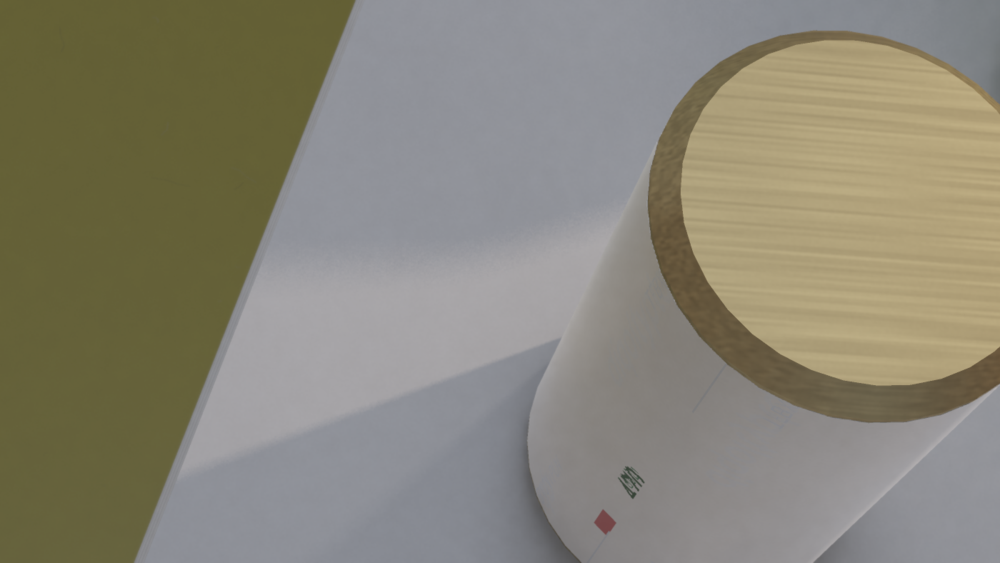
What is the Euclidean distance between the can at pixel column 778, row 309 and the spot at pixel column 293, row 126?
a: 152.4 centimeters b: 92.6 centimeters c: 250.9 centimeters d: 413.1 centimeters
b
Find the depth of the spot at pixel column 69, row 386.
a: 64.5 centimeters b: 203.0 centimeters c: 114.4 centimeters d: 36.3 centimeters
c
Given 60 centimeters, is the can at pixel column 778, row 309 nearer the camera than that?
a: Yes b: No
a
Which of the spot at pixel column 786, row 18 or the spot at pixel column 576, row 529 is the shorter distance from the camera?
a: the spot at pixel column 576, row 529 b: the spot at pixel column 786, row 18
a
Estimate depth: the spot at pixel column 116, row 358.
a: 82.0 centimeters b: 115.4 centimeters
b
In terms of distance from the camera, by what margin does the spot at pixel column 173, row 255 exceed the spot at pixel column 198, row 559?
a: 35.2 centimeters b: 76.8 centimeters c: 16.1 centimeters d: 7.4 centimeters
b
